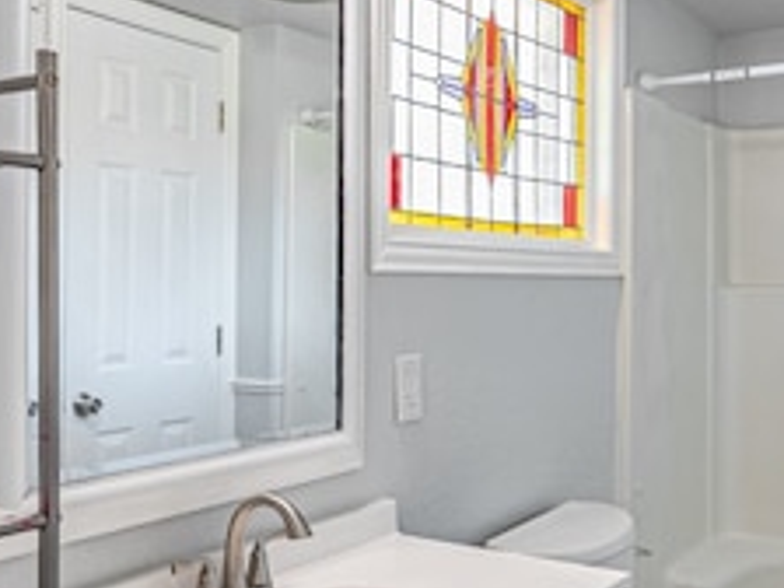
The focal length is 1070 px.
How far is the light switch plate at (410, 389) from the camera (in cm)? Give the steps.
Edges: (409, 352), (408, 424)
Physical size ≈ 13.3 cm
Size in pixels = √((409 - 408)² + (424 - 352)²) = 72 px
Depth = focal length × physical size / size in pixels = 1070 × 13.3 / 72 = 197.7 cm
